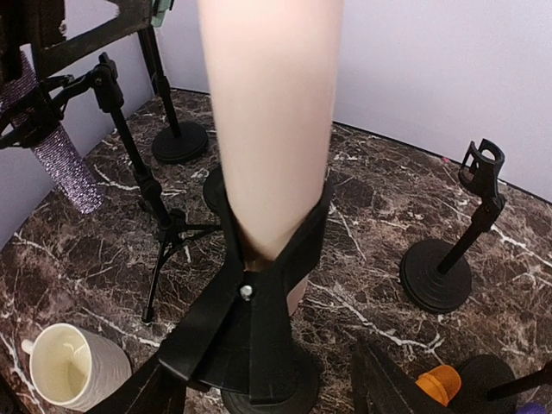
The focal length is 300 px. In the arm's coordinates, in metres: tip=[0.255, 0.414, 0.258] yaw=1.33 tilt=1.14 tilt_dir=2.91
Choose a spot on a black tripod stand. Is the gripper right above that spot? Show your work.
Black tripod stand: pixel (100, 78)
Going straight down, the gripper lands at: (269, 357)
Gap right in the picture: about -0.134 m
Gap up in the picture: about 0.183 m
Picture right, in the arm's axes = (cos(yaw), sin(yaw)) = (cos(1.33), sin(1.33)) = (0.238, 0.971)
Picture up, in the arm's axes = (-sin(yaw), cos(yaw)) = (-0.971, 0.238)
Move = gap right * picture right + gap up * picture up = -0.134 * (0.238, 0.971) + 0.183 * (-0.971, 0.238) = (-0.210, -0.087) m
New position = tip + move = (0.255, 0.414) + (-0.210, -0.087) = (0.045, 0.327) m
Distance to move = sqrt((-0.210)^2 + (-0.087)^2) = 0.227 m
Lined up (within 0.02 m)? 0.227 >= 0.02, so no
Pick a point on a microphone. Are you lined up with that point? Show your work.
Microphone: pixel (23, 103)
Going straight down, the gripper lands at: (269, 357)
Gap right in the picture: about -0.194 m
Gap up in the picture: about 0.152 m
Picture right, in the arm's axes = (cos(yaw), sin(yaw)) = (cos(1.33), sin(1.33)) = (0.238, 0.971)
Picture up, in the arm's axes = (-sin(yaw), cos(yaw)) = (-0.971, 0.238)
Move = gap right * picture right + gap up * picture up = -0.194 * (0.238, 0.971) + 0.152 * (-0.971, 0.238) = (-0.194, -0.152) m
New position = tip + move = (0.255, 0.414) + (-0.194, -0.152) = (0.061, 0.262) m
Distance to move = sqrt((-0.194)^2 + (-0.152)^2) = 0.246 m
Lined up (within 0.02 m)? 0.246 >= 0.02, so no
